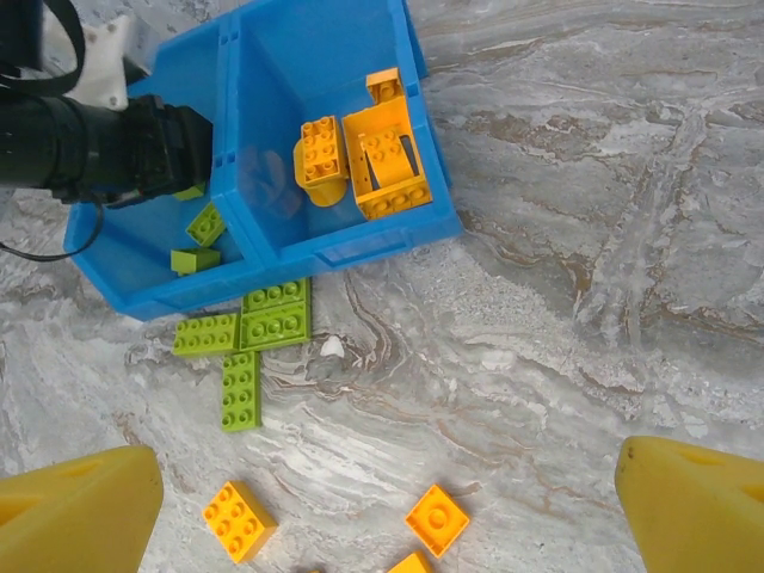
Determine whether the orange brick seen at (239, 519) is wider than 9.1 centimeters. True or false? False
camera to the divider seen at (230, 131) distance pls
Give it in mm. About 353 millimeters.
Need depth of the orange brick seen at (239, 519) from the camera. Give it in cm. About 33.7 centimeters.
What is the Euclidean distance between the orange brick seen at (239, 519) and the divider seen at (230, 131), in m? My estimate is 0.288 meters.
